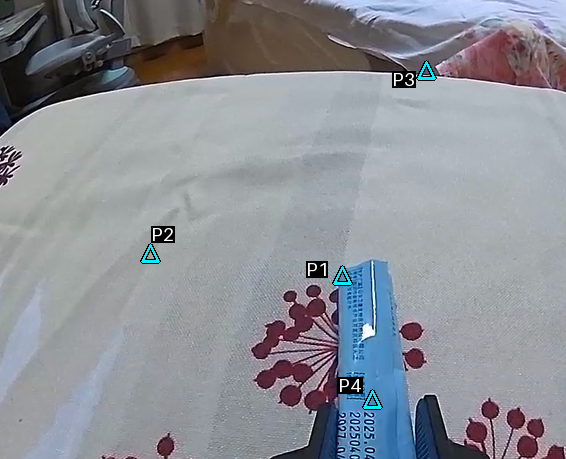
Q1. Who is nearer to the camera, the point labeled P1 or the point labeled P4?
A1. the point labeled P4

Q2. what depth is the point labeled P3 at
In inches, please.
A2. 20 inches

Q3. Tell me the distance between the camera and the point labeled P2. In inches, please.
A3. 7 inches

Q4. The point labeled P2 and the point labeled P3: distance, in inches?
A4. 17 inches

